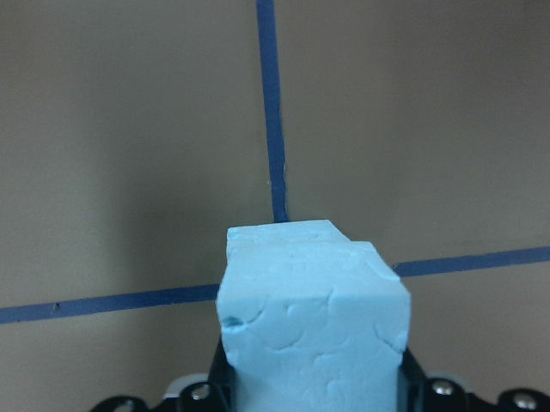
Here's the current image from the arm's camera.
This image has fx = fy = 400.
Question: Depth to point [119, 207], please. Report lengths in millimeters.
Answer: 229 millimeters

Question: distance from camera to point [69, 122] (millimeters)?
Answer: 220 millimeters

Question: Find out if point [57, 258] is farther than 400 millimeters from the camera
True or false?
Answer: false

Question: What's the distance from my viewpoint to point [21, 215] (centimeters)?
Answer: 22.6 centimeters

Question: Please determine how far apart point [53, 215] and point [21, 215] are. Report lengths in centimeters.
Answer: 1.8 centimeters

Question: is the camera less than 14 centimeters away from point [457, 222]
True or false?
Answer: false

